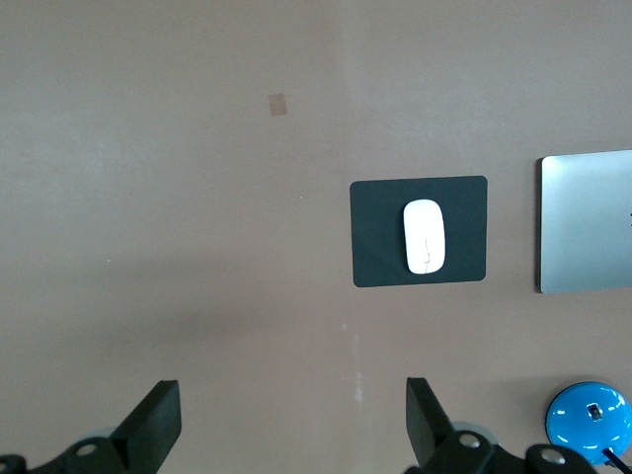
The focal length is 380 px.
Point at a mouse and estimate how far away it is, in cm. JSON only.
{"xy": [425, 232], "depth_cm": 57.1}
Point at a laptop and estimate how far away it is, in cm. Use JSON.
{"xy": [587, 188], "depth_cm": 57.4}
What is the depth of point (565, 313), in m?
0.61
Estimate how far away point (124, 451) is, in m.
0.11
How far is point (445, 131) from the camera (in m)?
0.56
